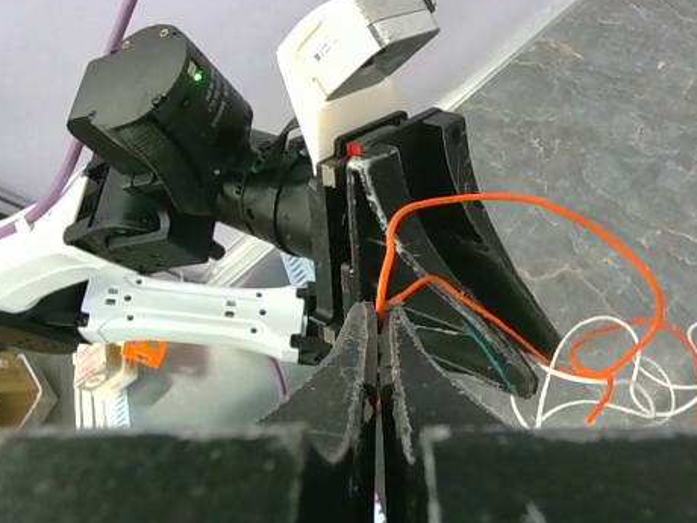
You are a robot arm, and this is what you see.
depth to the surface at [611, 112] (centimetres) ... 60.9
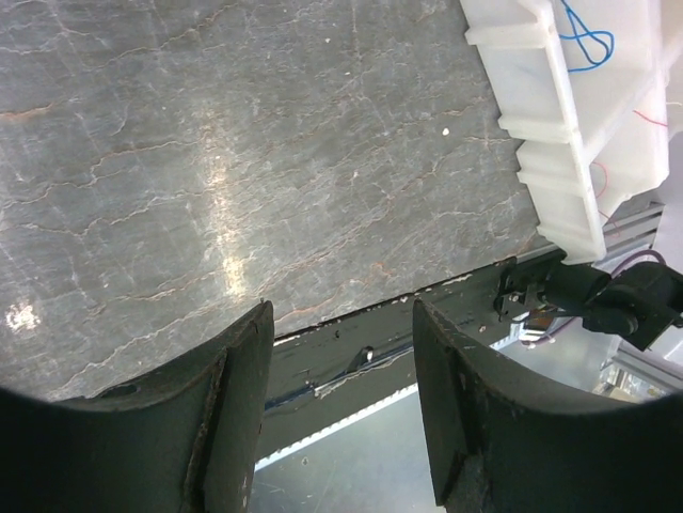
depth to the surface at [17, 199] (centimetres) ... 21.8
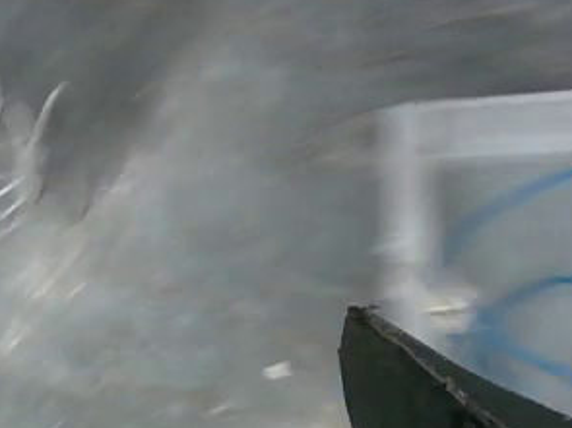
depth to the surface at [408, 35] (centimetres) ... 31.8
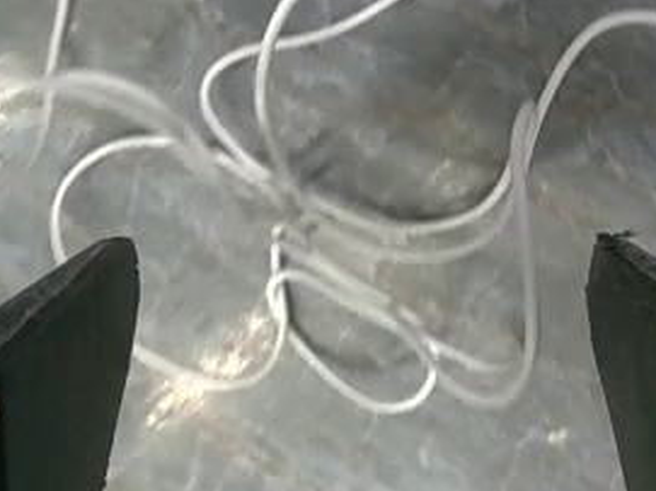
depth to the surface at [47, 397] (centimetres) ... 11.3
